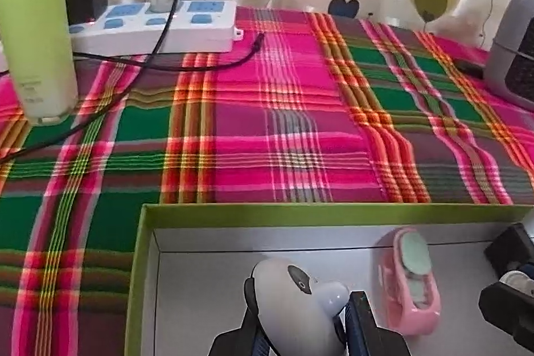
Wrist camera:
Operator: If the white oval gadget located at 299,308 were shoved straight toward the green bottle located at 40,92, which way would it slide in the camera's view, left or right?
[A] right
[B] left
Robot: B
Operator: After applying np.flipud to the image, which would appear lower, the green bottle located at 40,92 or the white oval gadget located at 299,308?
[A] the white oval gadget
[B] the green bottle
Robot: B
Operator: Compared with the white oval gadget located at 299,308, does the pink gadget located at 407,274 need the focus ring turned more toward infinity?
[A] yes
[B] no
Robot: A
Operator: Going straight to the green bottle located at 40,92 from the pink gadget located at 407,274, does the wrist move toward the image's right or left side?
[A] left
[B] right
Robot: A
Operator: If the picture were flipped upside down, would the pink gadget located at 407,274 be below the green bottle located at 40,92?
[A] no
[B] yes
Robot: A
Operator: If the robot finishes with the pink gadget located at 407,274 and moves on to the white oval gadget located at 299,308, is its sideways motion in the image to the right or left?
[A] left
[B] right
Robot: A
